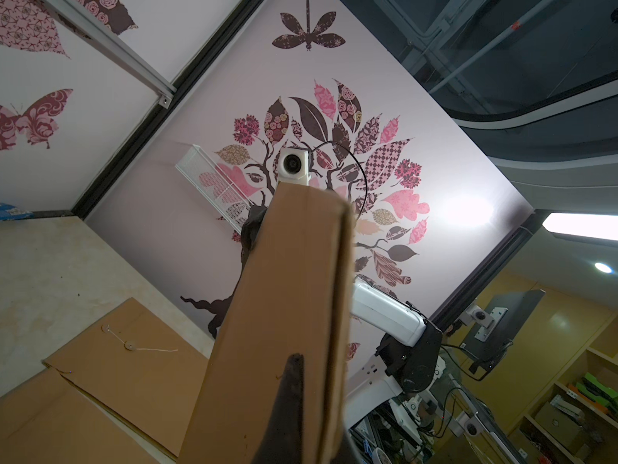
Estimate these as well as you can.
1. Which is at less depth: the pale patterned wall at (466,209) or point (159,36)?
point (159,36)
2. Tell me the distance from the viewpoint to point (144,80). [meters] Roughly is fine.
0.62 m
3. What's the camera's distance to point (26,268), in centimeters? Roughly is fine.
49 cm
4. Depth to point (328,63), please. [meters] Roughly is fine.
0.75 m
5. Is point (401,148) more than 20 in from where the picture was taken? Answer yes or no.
yes
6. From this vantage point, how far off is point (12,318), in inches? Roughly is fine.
16 in
